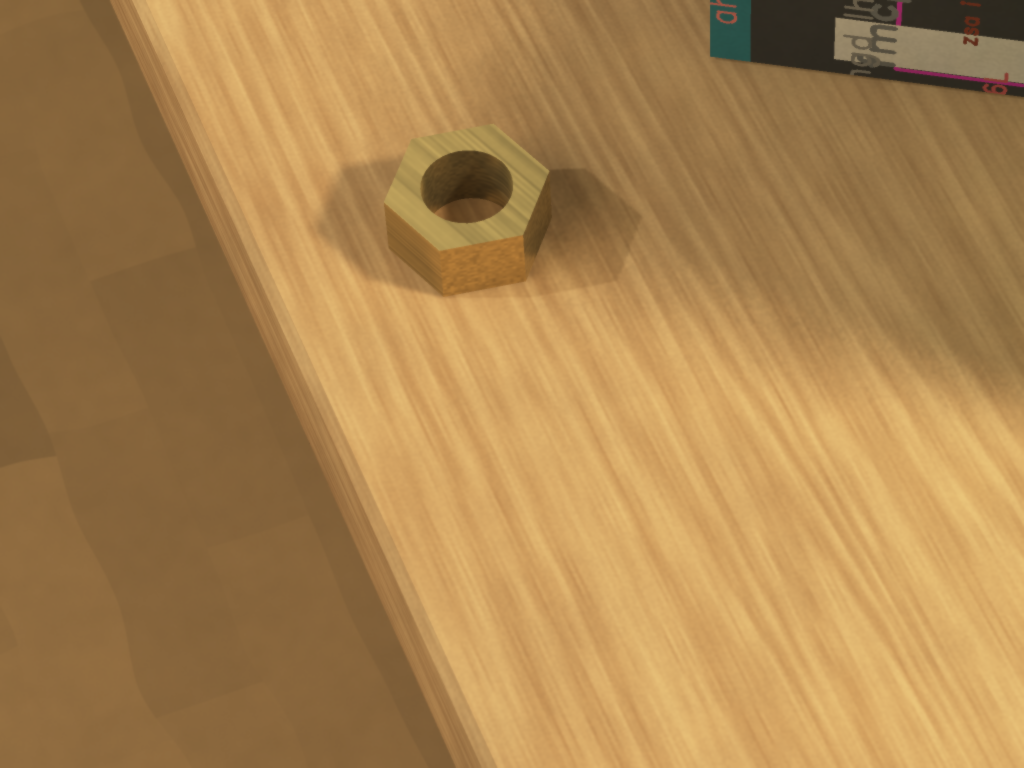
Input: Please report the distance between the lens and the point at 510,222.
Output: 71.5cm
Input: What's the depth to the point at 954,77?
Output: 74.2cm
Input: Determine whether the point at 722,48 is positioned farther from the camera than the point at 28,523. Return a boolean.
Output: false
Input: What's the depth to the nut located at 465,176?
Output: 73.0cm
